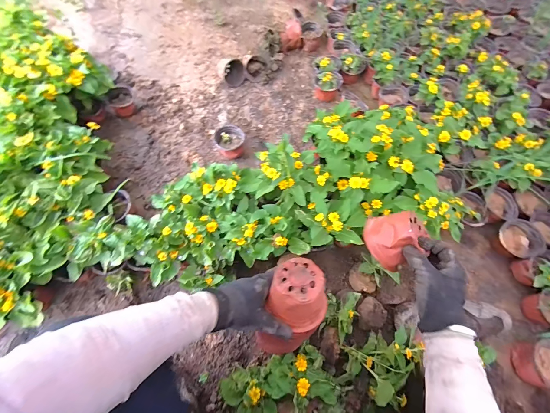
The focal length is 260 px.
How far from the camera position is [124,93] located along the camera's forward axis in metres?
0.955

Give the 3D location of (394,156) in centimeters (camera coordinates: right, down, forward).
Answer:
(27.7, -11.6, 60.7)

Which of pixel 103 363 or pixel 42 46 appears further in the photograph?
pixel 42 46

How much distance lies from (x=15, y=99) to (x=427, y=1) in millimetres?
1566

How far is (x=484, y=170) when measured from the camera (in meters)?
0.712

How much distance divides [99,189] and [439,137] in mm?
935

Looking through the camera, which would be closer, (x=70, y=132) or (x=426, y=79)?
(x=70, y=132)

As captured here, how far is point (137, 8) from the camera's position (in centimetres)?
123.7

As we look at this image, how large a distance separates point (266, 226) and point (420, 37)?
101.4 cm

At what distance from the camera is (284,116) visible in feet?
3.183

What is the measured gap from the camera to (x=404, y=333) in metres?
0.550

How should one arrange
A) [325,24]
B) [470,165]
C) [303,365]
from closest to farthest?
[303,365] → [470,165] → [325,24]

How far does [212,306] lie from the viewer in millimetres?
332

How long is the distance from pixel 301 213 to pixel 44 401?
1.605 feet

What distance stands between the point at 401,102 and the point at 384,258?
0.733 meters

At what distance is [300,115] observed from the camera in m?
0.967

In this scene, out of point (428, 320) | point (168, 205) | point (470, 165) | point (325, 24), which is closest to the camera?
point (428, 320)

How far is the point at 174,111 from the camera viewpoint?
38.35 inches

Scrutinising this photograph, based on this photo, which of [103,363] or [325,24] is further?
[325,24]

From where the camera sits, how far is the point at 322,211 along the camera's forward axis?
0.590 meters

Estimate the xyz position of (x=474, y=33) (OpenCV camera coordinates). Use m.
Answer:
(0.751, -0.652, 0.983)

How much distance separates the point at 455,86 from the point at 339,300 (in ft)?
2.826

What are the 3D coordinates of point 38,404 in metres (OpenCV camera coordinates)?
(-0.191, 0.160, 0.211)
